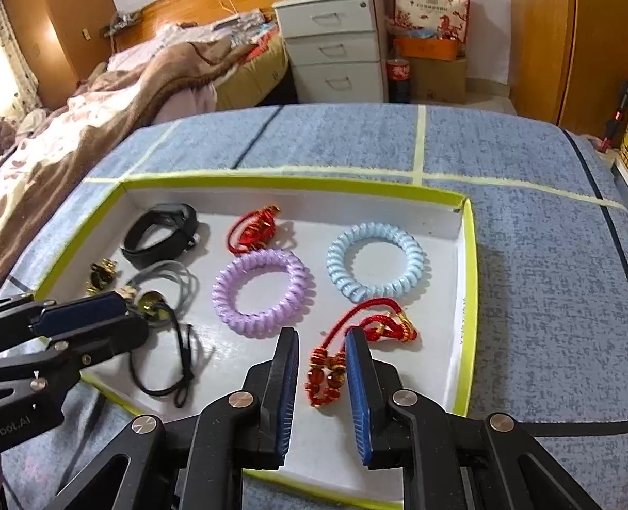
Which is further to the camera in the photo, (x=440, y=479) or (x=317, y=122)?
(x=317, y=122)

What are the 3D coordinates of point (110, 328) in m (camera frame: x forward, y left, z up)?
(0.124, 0.096, -0.034)

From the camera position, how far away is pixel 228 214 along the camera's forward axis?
0.216m

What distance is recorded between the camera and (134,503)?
0.040 m

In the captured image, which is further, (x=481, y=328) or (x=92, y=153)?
(x=92, y=153)

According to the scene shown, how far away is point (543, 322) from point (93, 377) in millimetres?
260

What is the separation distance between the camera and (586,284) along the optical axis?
13.4cm

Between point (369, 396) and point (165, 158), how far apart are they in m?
0.333

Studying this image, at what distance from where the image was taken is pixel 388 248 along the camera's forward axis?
0.580 ft

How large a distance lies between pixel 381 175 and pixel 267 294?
12.1 cm

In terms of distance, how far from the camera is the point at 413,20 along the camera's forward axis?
1.091m

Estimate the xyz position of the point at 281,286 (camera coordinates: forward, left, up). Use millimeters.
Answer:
(175, 18, -18)

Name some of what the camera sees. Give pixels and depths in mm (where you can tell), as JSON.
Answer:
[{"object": "purple coil", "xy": [262, 292], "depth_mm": 175}, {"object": "tray", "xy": [468, 305], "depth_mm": 117}, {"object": "red cord", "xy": [353, 312]}, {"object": "black hair tie", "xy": [172, 362]}]

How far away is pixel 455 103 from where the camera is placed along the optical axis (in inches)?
51.34

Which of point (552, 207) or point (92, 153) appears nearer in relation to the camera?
point (552, 207)

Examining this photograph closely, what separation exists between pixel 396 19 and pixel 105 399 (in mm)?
1589

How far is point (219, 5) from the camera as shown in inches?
51.13

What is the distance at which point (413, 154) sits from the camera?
0.767 feet
